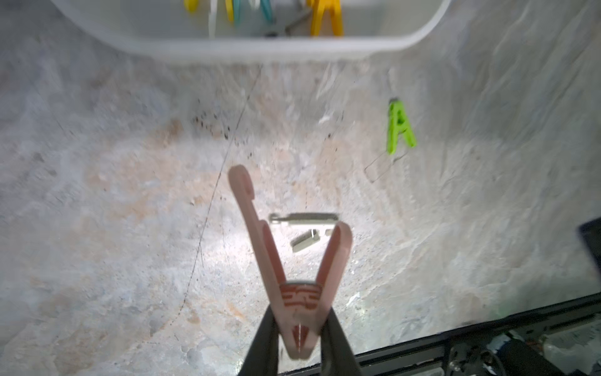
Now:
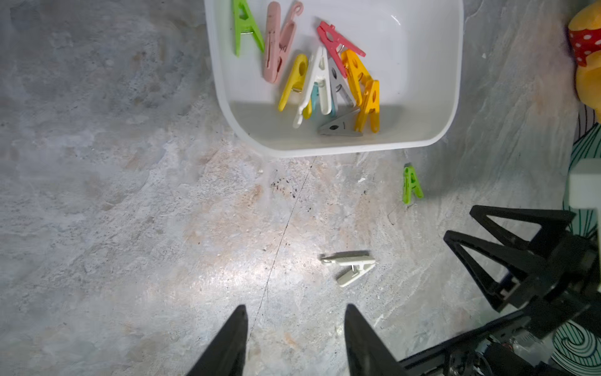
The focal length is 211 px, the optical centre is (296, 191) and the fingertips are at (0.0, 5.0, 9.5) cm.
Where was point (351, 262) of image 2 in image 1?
[308, 225]
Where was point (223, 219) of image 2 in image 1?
[133, 162]
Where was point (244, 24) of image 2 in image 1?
out of view
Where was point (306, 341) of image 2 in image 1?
[256, 314]
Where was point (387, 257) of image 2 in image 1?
[364, 223]
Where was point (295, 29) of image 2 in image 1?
out of view
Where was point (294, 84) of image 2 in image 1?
out of view
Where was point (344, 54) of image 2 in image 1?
out of view
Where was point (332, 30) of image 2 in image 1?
out of view
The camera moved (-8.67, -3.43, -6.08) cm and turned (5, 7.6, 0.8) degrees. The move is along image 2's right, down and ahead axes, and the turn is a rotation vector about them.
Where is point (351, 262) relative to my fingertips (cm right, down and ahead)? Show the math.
Same point in image 1: (308, 225)
Lens distortion: small
Corrected for the turn = (308, 225) rotated by (-5, -7.6, -0.8) degrees = (281, 244)
Shift in x = 281 - 351 = -70 px
Pixels from centre = 281 - 296 = -15 px
Depth = (focal length × move right - pixels from centre × move ahead) / shift = (211 × (-8.67) - (-15) × (-6.08)) / (-70) = (-1829.37 - 91.2) / (-70) = -1920.57 / (-70) = 27.4 cm
Right of the camera ≈ 7.1 cm
Down from the camera ≈ 8.6 cm
From the fingertips = (right, down, depth) - fingertips = (7.1, 8.6, 27.4) - (0.0, 5.0, 9.5) = (7.1, 3.6, 17.9) cm
Between the fingers? no
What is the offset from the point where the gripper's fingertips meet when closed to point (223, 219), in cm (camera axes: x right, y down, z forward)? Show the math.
Same point in image 1: (133, 162)
Lens distortion: small
Corrected for the turn = (133, 162) rotated by (-5, -7.6, -0.8) degrees = (84, 181)
Shift in x = 84 - 223 = -139 px
Pixels from centre = 84 - 296 = -212 px
Depth = (focal length × move right - pixels from centre × move ahead) / shift = (211 × (-8.67) - (-212) × (-6.08)) / (-139) = (-1829.37 - 1288.96) / (-139) = -3118.33 / (-139) = 22.4 cm
Right of the camera ≈ -7.7 cm
Down from the camera ≈ 2.7 cm
From the fingertips = (right, down, depth) - fingertips = (-7.7, 2.7, 22.4) - (0.0, 5.0, 9.5) = (-7.7, -2.3, 12.9) cm
Between the fingers? no
